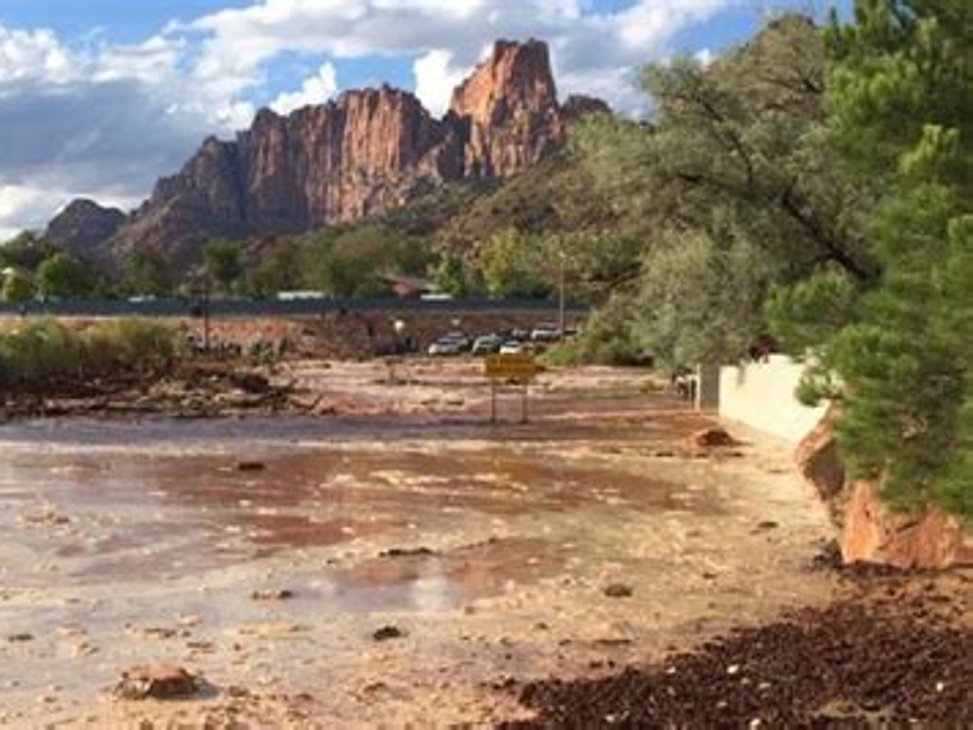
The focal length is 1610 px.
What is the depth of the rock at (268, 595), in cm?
1456.2
